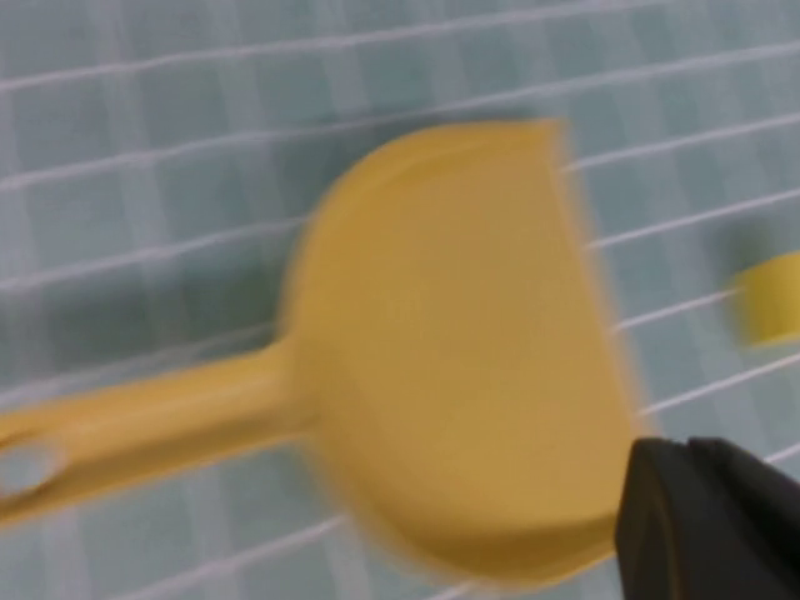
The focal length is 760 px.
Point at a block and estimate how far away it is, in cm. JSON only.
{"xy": [769, 299], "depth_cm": 35.0}
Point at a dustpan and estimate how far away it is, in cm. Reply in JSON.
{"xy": [463, 351], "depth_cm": 33.1}
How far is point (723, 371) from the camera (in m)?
0.364
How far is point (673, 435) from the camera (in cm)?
34.8
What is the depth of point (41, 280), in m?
0.289
